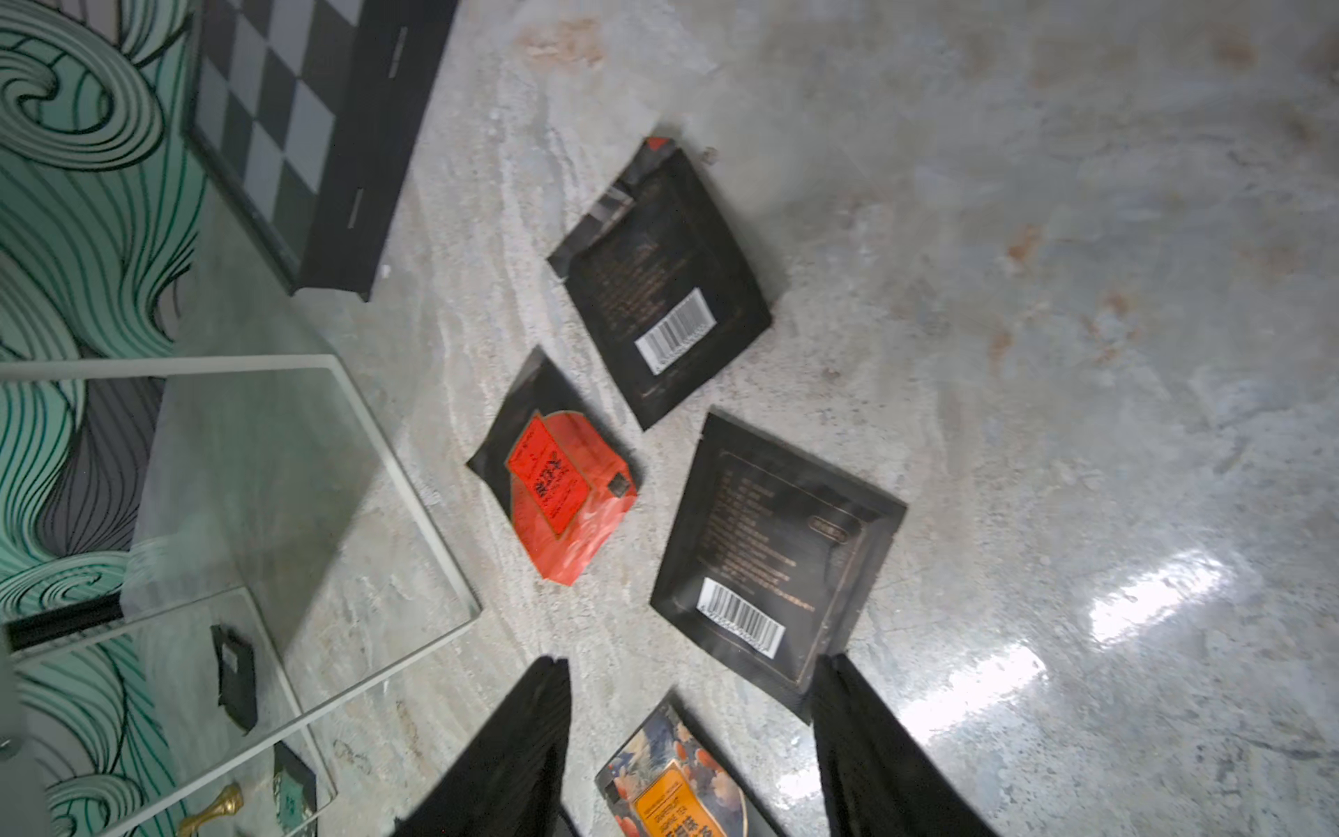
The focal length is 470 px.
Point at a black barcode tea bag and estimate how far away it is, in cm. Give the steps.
Position in the image: (653, 271)
Edge pixels: (605, 191), (713, 375)
Size in pixels = √((713 − 605)² + (375 − 191)²) = 213 px
Physical size ≈ 8.2 cm
Depth = focal length × physical size ÷ size in pixels = 470 × 8.2 ÷ 213 = 18.1 cm
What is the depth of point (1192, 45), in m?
0.12
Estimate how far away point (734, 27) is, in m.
0.17
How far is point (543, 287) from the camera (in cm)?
22.6
